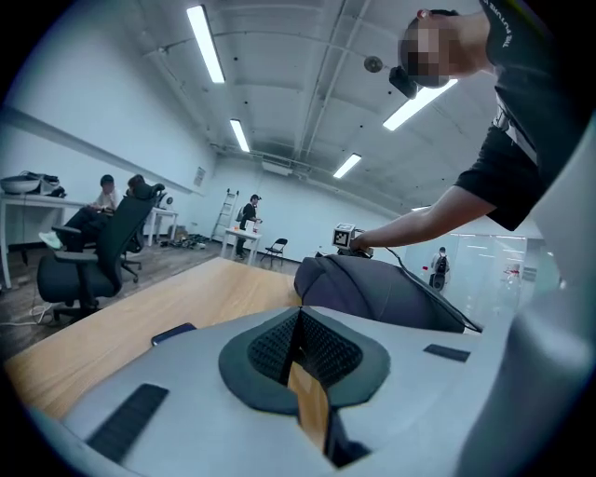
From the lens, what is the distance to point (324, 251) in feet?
16.04

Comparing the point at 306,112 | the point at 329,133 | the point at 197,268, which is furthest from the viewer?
the point at 329,133

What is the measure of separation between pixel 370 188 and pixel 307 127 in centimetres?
281.1

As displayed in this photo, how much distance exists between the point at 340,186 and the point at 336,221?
120.9 centimetres

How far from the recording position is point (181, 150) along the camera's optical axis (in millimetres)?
2537

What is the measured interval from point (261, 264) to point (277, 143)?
348.0cm

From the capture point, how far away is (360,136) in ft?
9.27

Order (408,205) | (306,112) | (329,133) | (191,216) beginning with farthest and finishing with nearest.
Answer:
(408,205) → (191,216) → (329,133) → (306,112)

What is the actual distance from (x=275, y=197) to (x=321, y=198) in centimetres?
162.6

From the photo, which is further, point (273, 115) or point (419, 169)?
point (419, 169)

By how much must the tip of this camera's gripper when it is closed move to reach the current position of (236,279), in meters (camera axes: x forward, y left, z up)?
(0.368, 0.238, -0.097)

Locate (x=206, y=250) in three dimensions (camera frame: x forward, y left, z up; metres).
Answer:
(3.213, 2.367, -0.289)

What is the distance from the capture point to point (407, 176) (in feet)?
12.02

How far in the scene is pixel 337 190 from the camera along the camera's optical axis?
4.46 m

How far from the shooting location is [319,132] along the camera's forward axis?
3.12m

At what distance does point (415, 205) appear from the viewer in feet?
15.87

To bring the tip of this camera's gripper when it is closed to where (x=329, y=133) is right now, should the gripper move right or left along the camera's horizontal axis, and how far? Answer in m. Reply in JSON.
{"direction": "right", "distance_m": 0.760}

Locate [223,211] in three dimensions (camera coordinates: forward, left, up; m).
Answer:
(4.375, 2.564, 0.909)

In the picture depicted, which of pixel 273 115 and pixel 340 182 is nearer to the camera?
pixel 273 115

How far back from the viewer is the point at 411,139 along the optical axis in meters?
2.26

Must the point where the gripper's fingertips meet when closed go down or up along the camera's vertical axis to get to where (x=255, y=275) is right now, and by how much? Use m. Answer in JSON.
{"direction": "down", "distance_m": 0.105}

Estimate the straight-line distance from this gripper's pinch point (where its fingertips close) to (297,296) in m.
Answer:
0.41

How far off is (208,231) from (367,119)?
546.3 cm

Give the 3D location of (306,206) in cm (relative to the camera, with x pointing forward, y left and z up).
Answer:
(478.7, -26.8, 112.6)

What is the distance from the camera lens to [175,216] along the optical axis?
2.69 meters

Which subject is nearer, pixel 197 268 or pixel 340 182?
pixel 197 268

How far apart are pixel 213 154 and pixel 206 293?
5.41 metres
